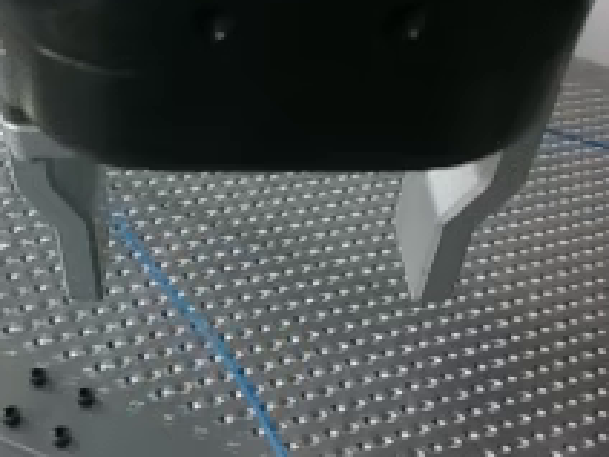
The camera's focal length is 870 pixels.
Is the point at column 254, row 222 more remote from the camera than the point at column 604, row 81? Write 1 for yes and 0 for no. Answer: 0
What distance is the point at column 142, row 438 from the camera at, in cm? No need to be exact. Spell it out. Answer: Forty-seven centimetres.
Report the point-to-point distance between the point at column 426, row 400 and the point at column 254, row 222. In cm, please. No need to be exact. Spell it out. Answer: Eighteen centimetres.
